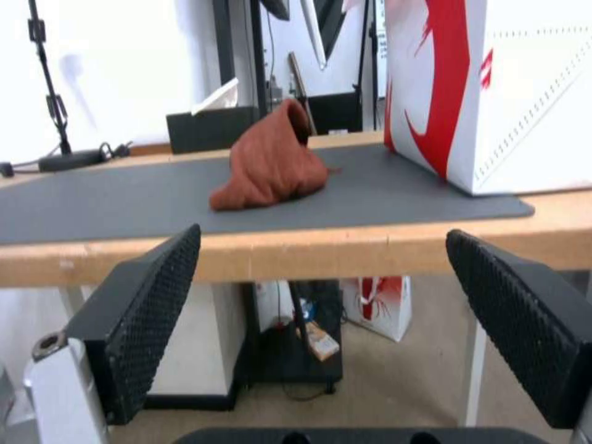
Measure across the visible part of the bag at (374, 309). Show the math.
Physical span ~ 30.8 cm
Edges: (345, 310), (410, 308)
Apparent span = sqrt((410 - 345)**2 + (310 - 308)**2) = 65 px
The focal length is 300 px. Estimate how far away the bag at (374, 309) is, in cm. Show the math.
Distance from the camera = focal length * physical span / apparent span = 300 * 30.8 / 65 = 142.2 cm
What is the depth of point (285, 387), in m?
1.210
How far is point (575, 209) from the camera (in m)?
0.227
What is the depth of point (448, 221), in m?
0.229
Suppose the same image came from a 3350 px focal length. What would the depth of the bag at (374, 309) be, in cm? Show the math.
Distance from the camera = focal length * physical span / apparent span = 3350 * 30.8 / 65 = 1587.4 cm
